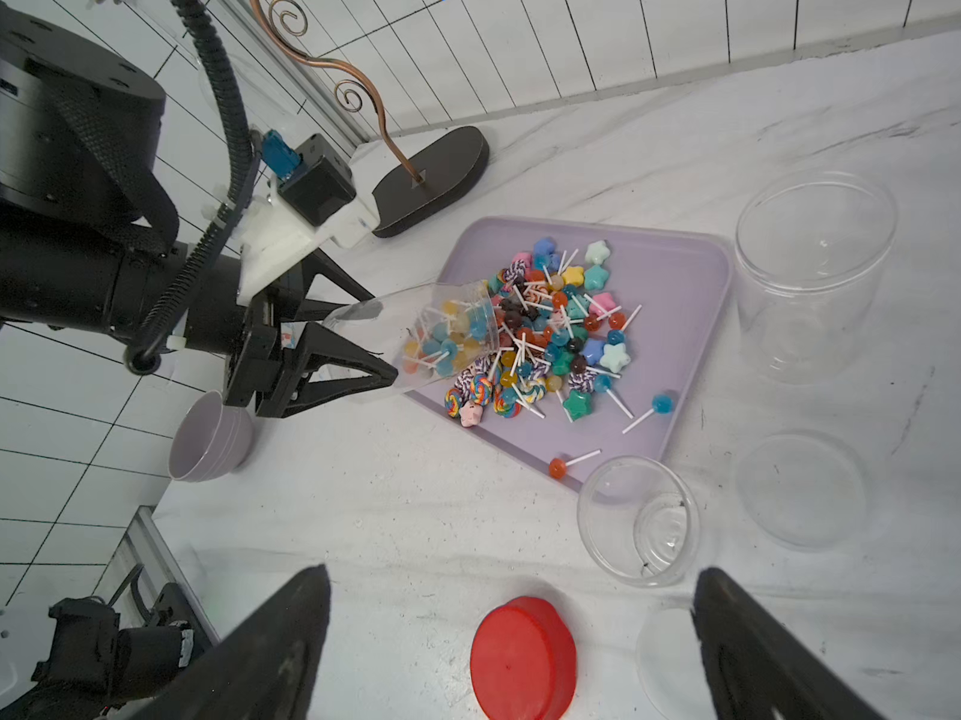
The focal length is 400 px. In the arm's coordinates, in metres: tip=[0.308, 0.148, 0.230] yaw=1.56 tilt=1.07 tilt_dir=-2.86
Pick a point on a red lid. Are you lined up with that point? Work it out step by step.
Red lid: at (524, 658)
Spot straight below the gripper: (664, 606)
Offset right in the image ≈ -0.089 m
Offset up in the image ≈ -0.029 m
Image right, in the arm's axes = (cos(yaw), sin(yaw)) = (cos(1.56), sin(1.56)) = (0.011, 1.000)
Image up, in the arm's axes = (-sin(yaw), cos(yaw)) = (-1.000, 0.011)
Move = offset right × image right + offset up × image up = -0.089 × (0.011, 1.000) + (-0.029) × (-1.000, 0.011) = (0.028, -0.089) m
Target = tip + move = (0.308, 0.148) + (0.028, -0.089) = (0.336, 0.059) m
Distance to move = √(0.028² + (-0.089)²) = 0.093 m
Lined up (within 0.02 m)? 0.093 ≥ 0.02, so no
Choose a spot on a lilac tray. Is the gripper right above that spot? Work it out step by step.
Lilac tray: at (668, 268)
Spot straight below the gripper: (664, 606)
Offset right in the image ≈ 0.047 m
Offset up in the image ≈ 0.240 m
Image right, in the arm's axes = (cos(yaw), sin(yaw)) = (cos(1.56), sin(1.56)) = (0.011, 1.000)
Image up, in the arm's axes = (-sin(yaw), cos(yaw)) = (-1.000, 0.011)
Move = offset right × image right + offset up × image up = 0.047 × (0.011, 1.000) + 0.240 × (-1.000, 0.011) = (-0.239, 0.050) m
Target = tip + move = (0.308, 0.148) + (-0.239, 0.050) = (0.069, 0.198) m
Distance to move = √((-0.239)² + 0.050²) = 0.244 m
Lined up (within 0.02 m)? 0.244 ≥ 0.02, so no
